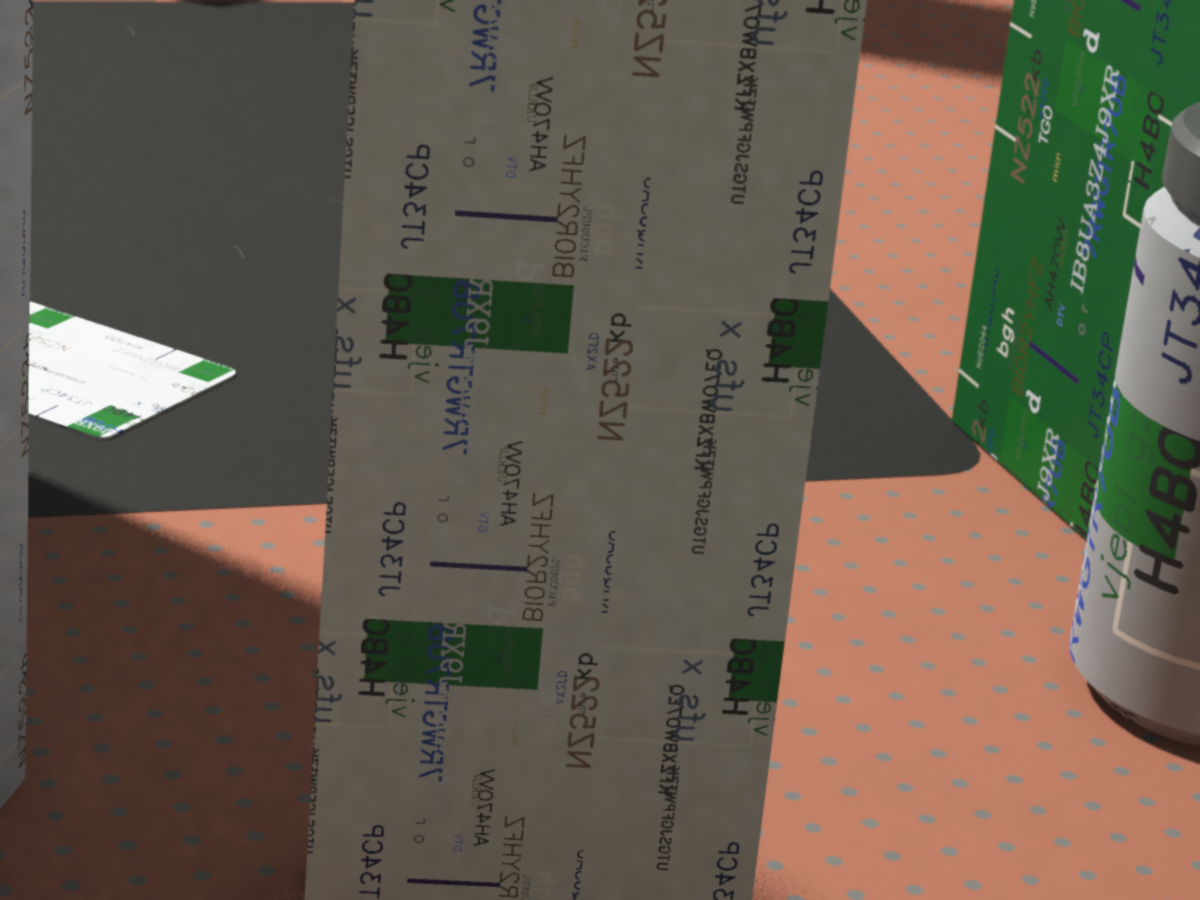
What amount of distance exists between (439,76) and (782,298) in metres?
0.059

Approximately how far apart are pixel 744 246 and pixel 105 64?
58.1 centimetres

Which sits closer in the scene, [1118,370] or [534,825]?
[534,825]

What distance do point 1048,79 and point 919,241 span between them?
0.182 metres

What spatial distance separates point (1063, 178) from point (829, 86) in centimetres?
29.6

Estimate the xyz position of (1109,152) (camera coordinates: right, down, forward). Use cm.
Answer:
(11.6, -6.8, 68.9)

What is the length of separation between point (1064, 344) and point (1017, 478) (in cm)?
4.2

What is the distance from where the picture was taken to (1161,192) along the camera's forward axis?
2.010 ft

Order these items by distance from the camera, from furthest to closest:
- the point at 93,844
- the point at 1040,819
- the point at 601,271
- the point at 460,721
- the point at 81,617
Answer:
1. the point at 81,617
2. the point at 1040,819
3. the point at 93,844
4. the point at 460,721
5. the point at 601,271

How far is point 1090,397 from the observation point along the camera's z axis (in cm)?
70.5

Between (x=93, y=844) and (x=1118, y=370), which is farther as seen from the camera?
(x=1118, y=370)

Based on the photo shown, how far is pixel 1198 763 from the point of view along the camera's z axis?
2.036ft

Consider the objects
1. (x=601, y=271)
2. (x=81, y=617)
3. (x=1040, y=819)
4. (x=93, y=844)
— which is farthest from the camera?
(x=81, y=617)

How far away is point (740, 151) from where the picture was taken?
16.78 inches

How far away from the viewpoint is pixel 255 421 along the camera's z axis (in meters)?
0.733

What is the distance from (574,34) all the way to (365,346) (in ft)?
0.181

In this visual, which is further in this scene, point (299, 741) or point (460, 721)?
point (299, 741)

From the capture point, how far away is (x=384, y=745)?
0.463 meters

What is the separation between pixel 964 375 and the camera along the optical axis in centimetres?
76.1

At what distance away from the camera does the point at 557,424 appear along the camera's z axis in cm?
44.2

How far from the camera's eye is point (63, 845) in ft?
1.823

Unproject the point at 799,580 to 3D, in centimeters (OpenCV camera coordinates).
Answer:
(4.5, 2.9, 68.1)

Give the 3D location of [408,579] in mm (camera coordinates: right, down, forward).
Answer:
(-29, 19, 452)
